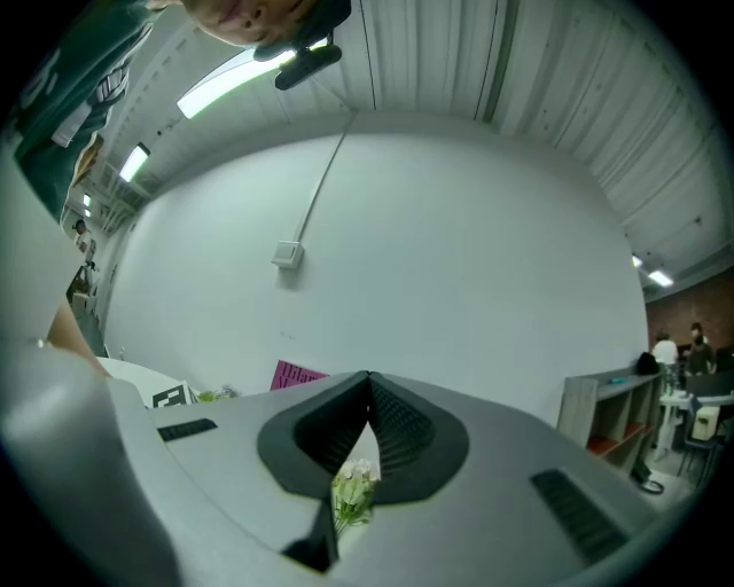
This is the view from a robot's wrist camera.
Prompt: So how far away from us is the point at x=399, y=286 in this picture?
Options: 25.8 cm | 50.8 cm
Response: 50.8 cm

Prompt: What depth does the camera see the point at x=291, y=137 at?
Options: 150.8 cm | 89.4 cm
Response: 89.4 cm

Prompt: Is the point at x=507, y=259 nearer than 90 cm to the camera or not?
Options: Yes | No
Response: Yes

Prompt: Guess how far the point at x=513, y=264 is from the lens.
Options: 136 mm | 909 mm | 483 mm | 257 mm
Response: 483 mm

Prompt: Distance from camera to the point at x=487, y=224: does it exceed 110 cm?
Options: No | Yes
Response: No

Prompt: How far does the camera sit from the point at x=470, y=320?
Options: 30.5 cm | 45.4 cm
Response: 45.4 cm

